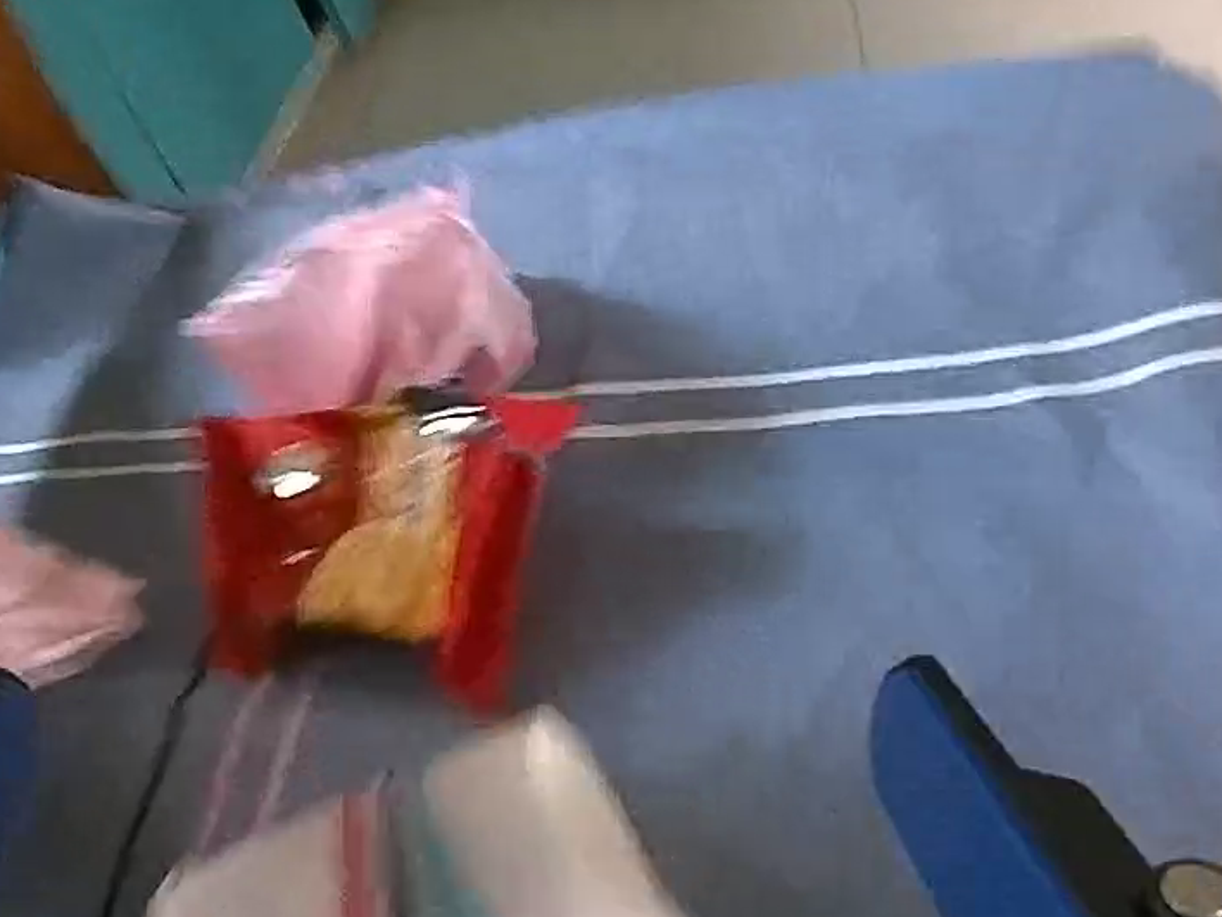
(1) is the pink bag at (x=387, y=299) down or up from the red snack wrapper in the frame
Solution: Up.
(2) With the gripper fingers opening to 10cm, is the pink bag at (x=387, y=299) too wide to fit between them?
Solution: No.
